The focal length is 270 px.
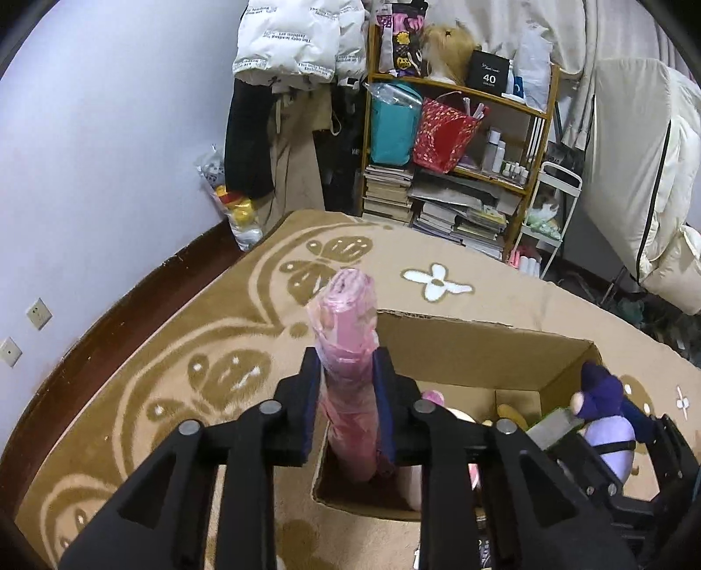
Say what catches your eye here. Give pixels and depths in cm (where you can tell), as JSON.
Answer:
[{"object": "plush", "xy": [607, 417]}, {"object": "open cardboard box", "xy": [465, 351], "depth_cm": 21.9}, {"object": "pink plastic-wrapped roll", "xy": [348, 342], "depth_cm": 10.4}, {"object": "tan patterned carpet", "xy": [219, 351], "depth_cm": 30.4}]

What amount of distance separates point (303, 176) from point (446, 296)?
846mm

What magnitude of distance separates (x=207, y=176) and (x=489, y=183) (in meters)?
1.115

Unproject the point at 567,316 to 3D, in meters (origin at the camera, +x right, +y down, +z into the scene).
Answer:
(0.398, 0.055, 0.365)

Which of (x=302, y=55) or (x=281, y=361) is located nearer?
(x=281, y=361)

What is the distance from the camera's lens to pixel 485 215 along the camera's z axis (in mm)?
989

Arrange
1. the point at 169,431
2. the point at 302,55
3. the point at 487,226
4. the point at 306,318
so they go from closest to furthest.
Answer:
1. the point at 169,431
2. the point at 306,318
3. the point at 302,55
4. the point at 487,226

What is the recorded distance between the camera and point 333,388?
4.41 inches

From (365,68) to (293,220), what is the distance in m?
0.655

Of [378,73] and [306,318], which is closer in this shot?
[306,318]

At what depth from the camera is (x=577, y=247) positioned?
1.038 meters

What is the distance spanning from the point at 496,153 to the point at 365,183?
564 mm

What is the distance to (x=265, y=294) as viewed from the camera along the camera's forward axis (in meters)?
0.385

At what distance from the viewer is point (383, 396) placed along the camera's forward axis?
85 mm

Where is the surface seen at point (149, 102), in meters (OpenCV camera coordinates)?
(-0.690, -0.640, 0.581)

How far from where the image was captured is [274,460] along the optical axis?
62mm

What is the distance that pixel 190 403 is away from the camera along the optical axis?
0.810 feet

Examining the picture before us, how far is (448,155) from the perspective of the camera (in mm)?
828
